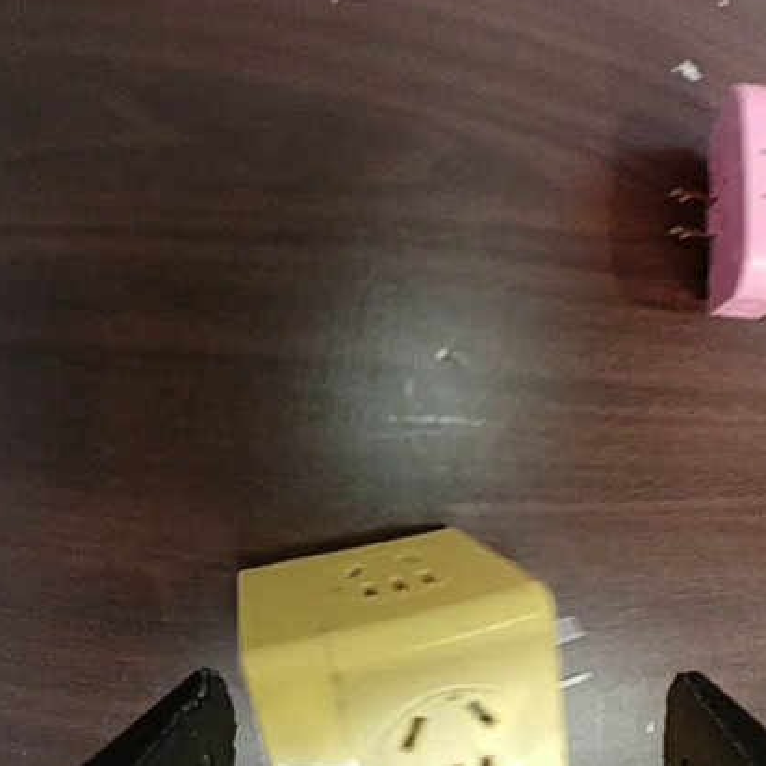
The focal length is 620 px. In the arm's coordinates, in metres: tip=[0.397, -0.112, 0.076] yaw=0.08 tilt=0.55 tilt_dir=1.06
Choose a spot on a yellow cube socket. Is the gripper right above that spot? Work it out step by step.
Yellow cube socket: at (399, 661)
Going straight down, the gripper lands at: (430, 686)
Gap right in the picture ≈ -0.005 m
Gap up in the picture ≈ 0.005 m
Picture right, in the arm's axes = (cos(yaw), sin(yaw)) = (cos(0.08), sin(0.08)) = (0.997, 0.080)
Picture up, in the arm's axes = (-sin(yaw), cos(yaw)) = (-0.080, 0.997)
Move = gap right × picture right + gap up × picture up = -0.005 × (0.997, 0.080) + 0.005 × (-0.080, 0.997) = (-0.005, 0.005) m
Goal = tip + move = (0.397, -0.112) + (-0.005, 0.005) = (0.392, -0.107) m
Length of the move = √((-0.005)² + 0.005²) = 0.007 m
Lined up (within 0.02 m)? 0.007 < 0.02, so yes
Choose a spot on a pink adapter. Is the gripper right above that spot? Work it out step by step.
Pink adapter: at (757, 212)
Going straight down, the gripper lands at: (430, 686)
Gap right in the picture ≈ 0.092 m
Gap up in the picture ≈ 0.100 m
Picture right, in the arm's axes = (cos(yaw), sin(yaw)) = (cos(0.08), sin(0.08)) = (0.997, 0.080)
Picture up, in the arm's axes = (-sin(yaw), cos(yaw)) = (-0.080, 0.997)
Move = gap right × picture right + gap up × picture up = 0.092 × (0.997, 0.080) + 0.100 × (-0.080, 0.997) = (0.084, 0.107) m
Goal = tip + move = (0.397, -0.112) + (0.084, 0.107) = (0.481, -0.005) m
Length of the move = √(0.084² + 0.107²) = 0.136 m
Lined up (within 0.02 m)? 0.136 ≥ 0.02, so no
